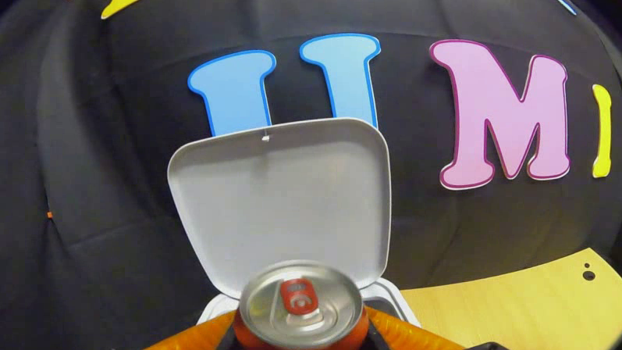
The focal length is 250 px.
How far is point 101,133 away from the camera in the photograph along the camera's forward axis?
431 millimetres

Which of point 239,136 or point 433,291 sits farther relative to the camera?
point 433,291

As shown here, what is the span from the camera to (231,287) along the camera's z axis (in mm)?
245

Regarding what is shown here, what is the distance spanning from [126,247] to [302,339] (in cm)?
64.1

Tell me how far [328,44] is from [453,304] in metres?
0.68

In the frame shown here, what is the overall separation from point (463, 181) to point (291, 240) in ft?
1.17

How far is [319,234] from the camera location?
232mm

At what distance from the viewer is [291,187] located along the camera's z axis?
21.2cm

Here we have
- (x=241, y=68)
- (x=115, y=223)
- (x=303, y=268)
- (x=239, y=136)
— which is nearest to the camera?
(x=303, y=268)

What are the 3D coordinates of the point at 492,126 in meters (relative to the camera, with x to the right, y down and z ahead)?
(0.326, -0.107, 0.358)

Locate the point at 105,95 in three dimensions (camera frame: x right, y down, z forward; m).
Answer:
(-0.462, -0.224, 0.402)

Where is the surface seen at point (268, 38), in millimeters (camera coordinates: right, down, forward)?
(-68, -262, 359)

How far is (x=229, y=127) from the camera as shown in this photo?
1.353ft

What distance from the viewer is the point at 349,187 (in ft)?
0.70

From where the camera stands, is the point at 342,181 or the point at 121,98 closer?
the point at 342,181

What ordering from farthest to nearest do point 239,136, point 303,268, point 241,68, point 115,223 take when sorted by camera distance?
point 115,223 → point 241,68 → point 239,136 → point 303,268

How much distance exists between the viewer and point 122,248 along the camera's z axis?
48.3 centimetres

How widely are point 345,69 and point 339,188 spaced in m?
0.26

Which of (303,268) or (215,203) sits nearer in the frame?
(303,268)

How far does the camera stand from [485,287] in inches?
18.93

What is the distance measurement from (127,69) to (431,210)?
2.328 feet

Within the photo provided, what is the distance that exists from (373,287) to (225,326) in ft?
0.66

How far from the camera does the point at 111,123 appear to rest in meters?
0.43
